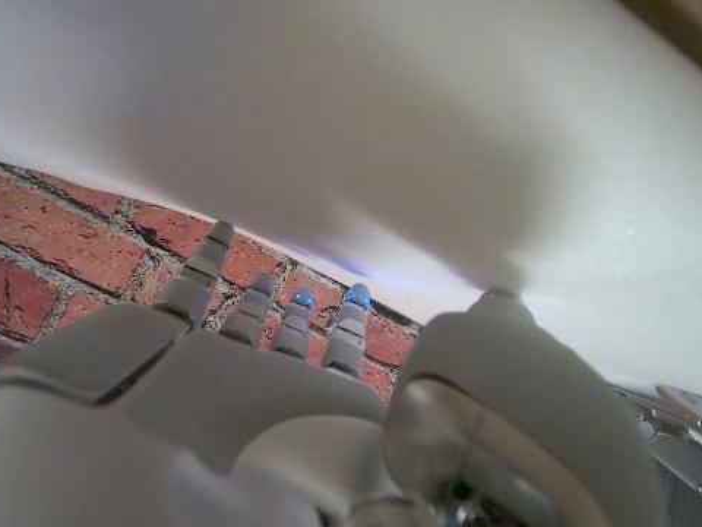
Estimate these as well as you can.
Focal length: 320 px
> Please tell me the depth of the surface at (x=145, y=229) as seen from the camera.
35.1 centimetres
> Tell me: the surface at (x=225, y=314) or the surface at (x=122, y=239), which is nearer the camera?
the surface at (x=122, y=239)
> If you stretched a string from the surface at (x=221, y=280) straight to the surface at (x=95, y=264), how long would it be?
13.4 centimetres
